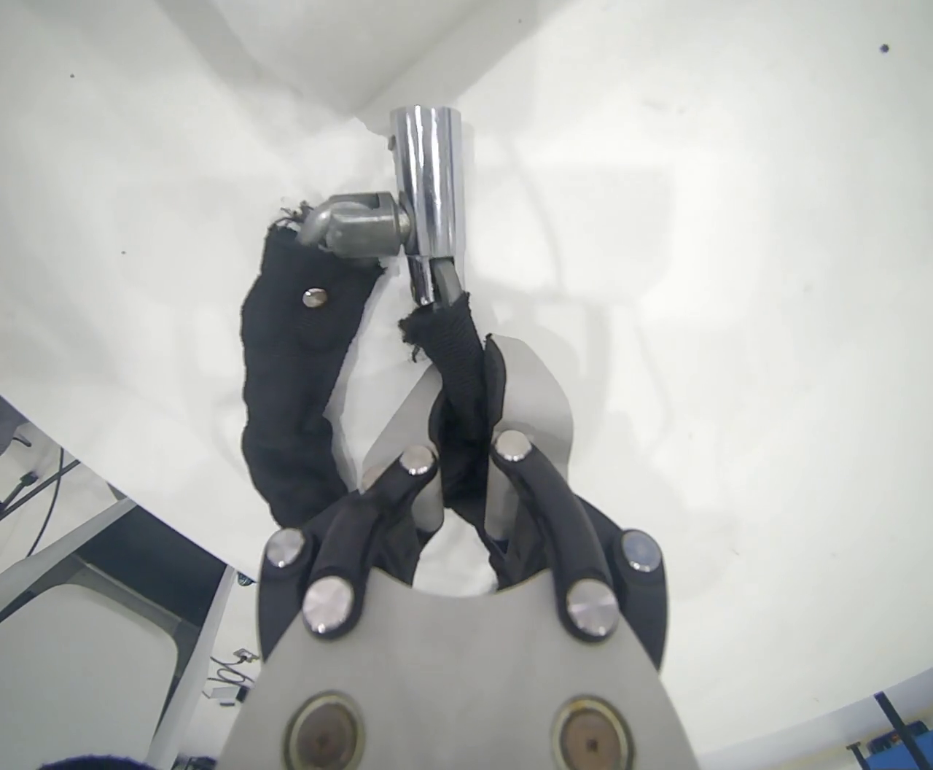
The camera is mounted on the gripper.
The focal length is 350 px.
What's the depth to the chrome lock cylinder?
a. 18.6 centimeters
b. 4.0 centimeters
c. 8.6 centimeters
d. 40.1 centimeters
c.
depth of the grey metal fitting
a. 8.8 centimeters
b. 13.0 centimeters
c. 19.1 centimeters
a.
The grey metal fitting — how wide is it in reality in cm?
1.6 centimeters
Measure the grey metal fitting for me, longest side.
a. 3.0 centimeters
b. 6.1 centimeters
a.
